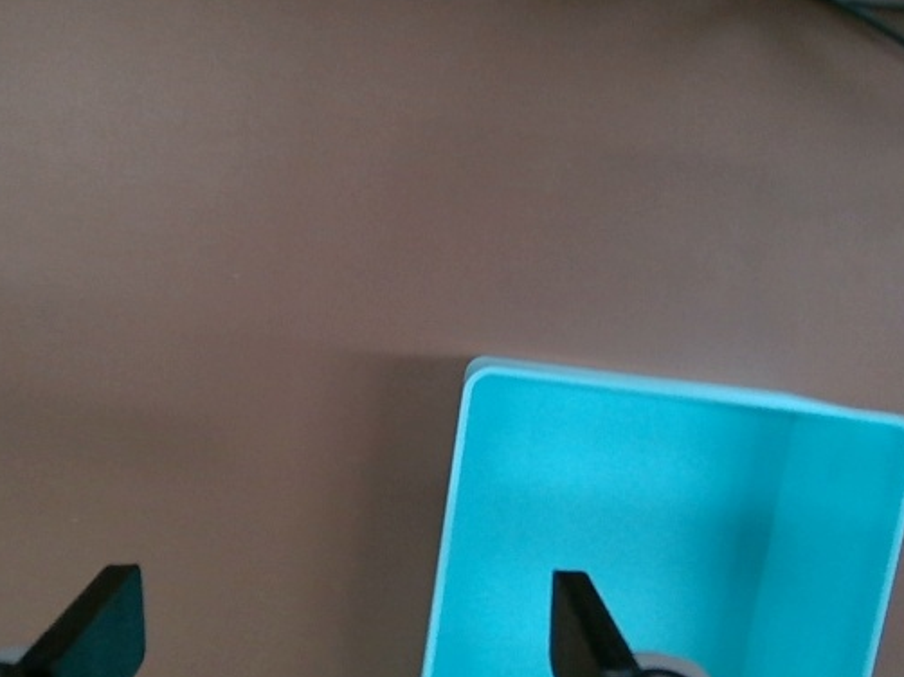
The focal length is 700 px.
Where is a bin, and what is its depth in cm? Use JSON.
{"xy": [667, 530], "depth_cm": 46.4}
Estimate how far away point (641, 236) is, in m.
0.447
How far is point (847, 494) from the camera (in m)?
0.395
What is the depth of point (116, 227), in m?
0.453
